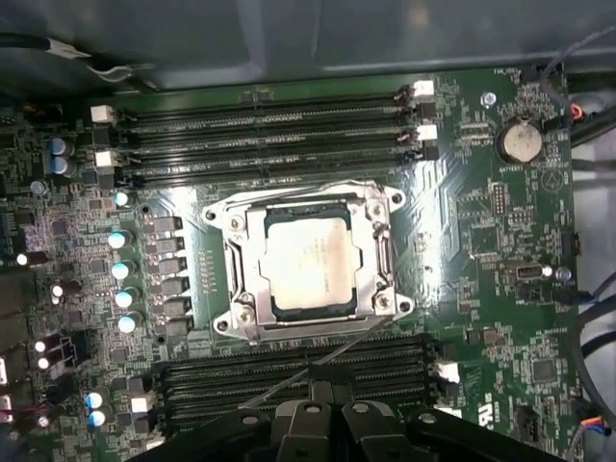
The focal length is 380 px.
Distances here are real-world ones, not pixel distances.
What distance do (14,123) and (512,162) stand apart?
0.833 ft

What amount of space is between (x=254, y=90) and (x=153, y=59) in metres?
0.05

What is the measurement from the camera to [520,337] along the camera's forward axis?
20.7 cm

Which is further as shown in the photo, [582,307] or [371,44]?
[582,307]

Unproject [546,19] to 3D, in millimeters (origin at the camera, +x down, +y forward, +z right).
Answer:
(-89, 155, 98)

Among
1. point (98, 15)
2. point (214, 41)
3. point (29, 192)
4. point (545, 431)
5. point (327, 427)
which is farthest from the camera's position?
point (545, 431)

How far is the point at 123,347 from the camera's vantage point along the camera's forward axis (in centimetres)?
19.5

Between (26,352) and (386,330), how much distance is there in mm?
186

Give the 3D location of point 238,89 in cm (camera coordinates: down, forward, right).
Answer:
(-7.3, 19.1, -3.5)

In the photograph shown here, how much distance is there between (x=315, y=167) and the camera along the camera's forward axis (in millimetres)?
194

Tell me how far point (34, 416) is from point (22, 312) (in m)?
0.05

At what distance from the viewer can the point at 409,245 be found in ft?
0.66

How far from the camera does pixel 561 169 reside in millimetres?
203

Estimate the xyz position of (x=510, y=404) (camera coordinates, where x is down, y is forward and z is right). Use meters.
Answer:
(0.094, 0.209, 0.112)

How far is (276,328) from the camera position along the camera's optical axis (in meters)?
0.20

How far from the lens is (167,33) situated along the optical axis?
0.14m

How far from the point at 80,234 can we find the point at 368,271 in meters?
0.15

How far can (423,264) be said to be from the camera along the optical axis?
20.2cm

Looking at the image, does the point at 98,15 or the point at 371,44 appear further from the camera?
the point at 371,44

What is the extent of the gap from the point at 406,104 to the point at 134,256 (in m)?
0.16

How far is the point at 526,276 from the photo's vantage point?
19.1 centimetres

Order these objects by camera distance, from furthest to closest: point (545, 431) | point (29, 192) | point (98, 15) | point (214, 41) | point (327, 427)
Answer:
point (545, 431) → point (29, 192) → point (214, 41) → point (98, 15) → point (327, 427)

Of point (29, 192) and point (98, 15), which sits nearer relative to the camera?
point (98, 15)
